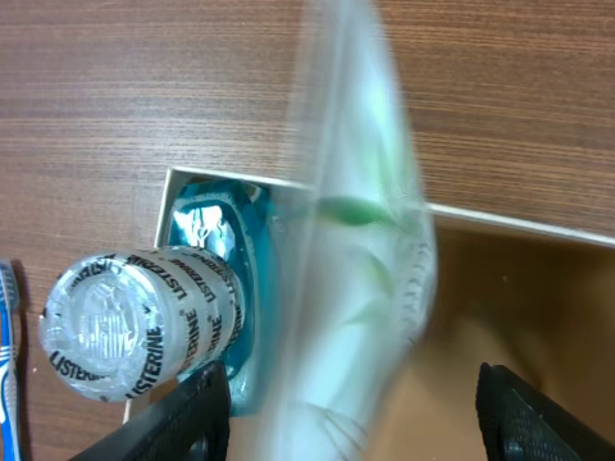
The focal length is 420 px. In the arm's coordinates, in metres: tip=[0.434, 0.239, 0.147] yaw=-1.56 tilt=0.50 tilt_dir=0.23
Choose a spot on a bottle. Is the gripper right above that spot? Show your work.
Bottle: at (144, 315)
Going straight down, the gripper lands at: (395, 301)
Gap right in the picture ≈ -0.042 m
Gap up in the picture ≈ 0.016 m (as if seen from straight overhead; perspective puts the point's pixel below the landing spot)
Picture right, in the arm's axes = (cos(yaw), sin(yaw)) = (cos(-1.56), sin(-1.56)) = (0.011, -1.000)
Picture up, in the arm's axes = (-sin(yaw), cos(yaw)) = (1.000, 0.011)
Move = gap right · picture right + gap up · picture up = -0.042 · (0.011, -1.000) + 0.016 · (1.000, 0.011) = (0.016, 0.042) m
Target = tip + move = (0.434, 0.239) + (0.016, 0.042) = (0.450, 0.281) m
Length of the move = √(0.016² + 0.042²) = 0.045 m
Lined up (within 0.02 m)? 0.045 ≥ 0.02, so no
